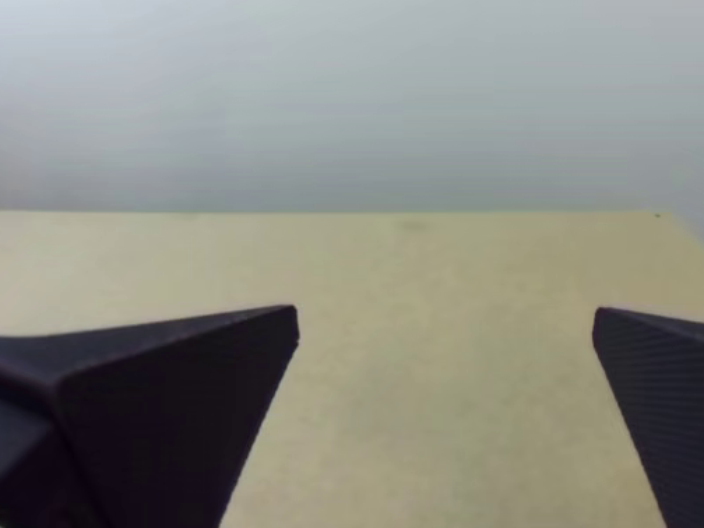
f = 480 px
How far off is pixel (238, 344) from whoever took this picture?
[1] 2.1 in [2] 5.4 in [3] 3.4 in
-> 3
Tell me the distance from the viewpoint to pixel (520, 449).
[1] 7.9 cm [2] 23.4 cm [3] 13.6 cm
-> 2
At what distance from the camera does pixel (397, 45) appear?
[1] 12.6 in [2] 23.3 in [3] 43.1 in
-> 2
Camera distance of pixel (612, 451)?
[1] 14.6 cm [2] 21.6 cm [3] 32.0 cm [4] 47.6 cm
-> 2
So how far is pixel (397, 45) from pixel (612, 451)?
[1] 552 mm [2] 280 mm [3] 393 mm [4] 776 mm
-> 1
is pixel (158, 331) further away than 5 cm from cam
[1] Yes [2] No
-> 1
